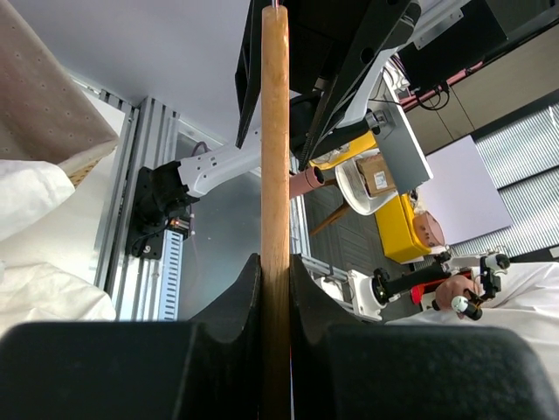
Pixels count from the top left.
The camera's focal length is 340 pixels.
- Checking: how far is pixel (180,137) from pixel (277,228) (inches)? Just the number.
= 31.4
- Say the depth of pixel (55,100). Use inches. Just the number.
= 19.3
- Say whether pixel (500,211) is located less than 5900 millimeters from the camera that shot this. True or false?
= true
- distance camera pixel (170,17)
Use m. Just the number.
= 0.668
